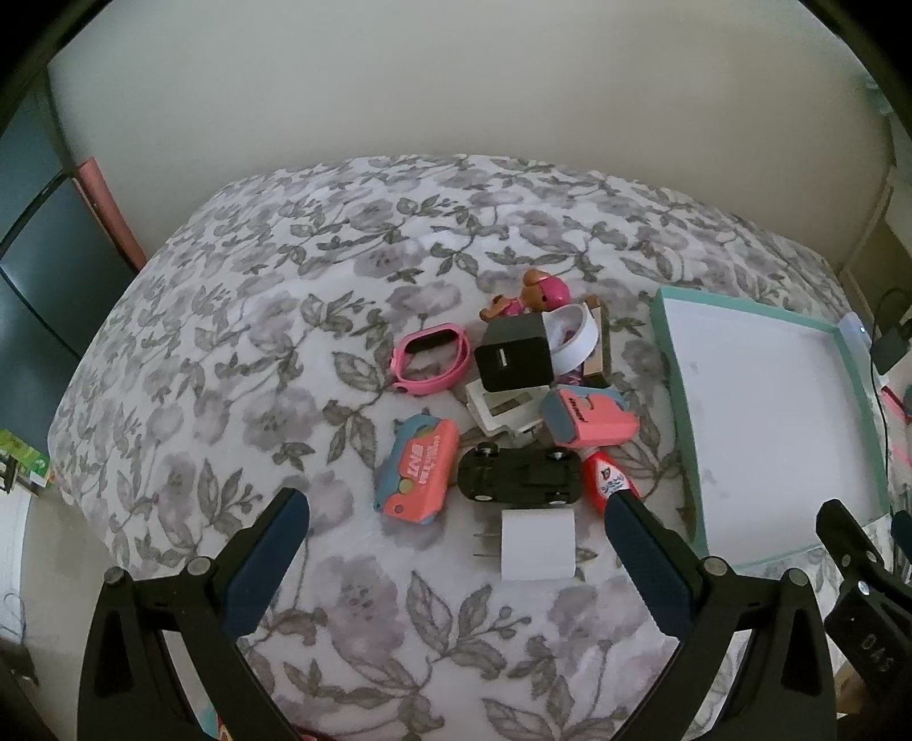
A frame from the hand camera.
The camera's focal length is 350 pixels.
**Can you work out the 3D position of the black car relative to the camera? Please use x right, y up, z backward and give the numbers in mm.**
(43, -51, -201)

**Provide the 3D position vector of the small doll in the camera's frame, axes x right, y up, z backward, in mm.**
(69, 78, -261)

